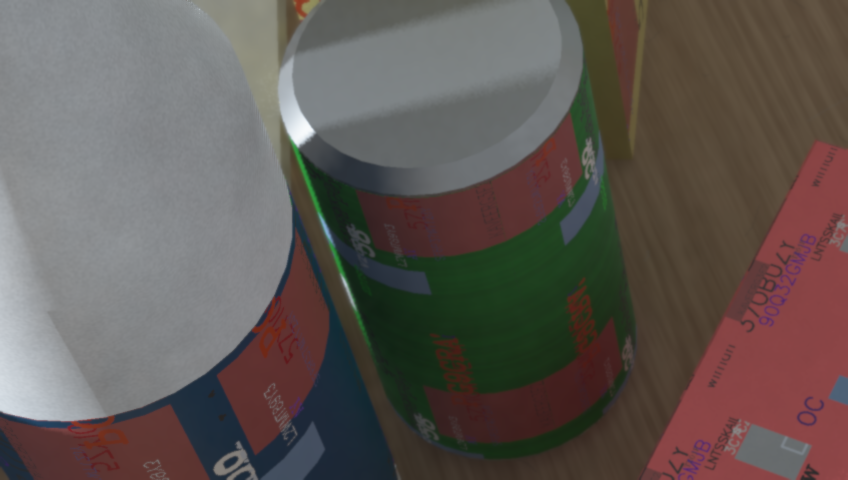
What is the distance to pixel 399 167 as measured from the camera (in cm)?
48.1

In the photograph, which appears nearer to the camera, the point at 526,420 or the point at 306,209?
the point at 526,420

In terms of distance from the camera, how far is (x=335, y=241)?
0.520 metres

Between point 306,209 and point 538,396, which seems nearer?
point 538,396

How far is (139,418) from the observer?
1.406 feet

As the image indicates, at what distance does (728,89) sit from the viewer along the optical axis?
2.068 feet

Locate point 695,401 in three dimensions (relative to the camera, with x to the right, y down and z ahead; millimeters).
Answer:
(57, 34, 490)

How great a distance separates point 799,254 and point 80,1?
0.623ft

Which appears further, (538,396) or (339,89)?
(538,396)

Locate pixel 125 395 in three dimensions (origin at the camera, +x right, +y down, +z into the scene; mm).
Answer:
(-54, 28, 422)

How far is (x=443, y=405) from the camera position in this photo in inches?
21.91

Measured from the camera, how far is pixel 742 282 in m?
0.505

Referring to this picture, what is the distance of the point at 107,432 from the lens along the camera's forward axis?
431mm

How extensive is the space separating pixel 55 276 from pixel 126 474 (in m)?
0.063

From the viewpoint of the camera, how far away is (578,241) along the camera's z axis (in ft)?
1.700

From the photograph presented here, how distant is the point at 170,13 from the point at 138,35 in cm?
1.4

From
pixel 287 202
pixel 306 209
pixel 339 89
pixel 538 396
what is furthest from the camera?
pixel 306 209

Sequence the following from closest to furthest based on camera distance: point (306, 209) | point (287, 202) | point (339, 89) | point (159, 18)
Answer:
1. point (159, 18)
2. point (287, 202)
3. point (339, 89)
4. point (306, 209)

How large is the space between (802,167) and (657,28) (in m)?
0.136

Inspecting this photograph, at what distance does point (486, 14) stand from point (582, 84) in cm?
2.6

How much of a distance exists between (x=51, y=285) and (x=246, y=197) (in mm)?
40

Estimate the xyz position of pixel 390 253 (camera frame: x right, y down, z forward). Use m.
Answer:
(-0.007, 0.003, 0.504)

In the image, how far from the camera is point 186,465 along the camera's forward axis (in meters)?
0.445
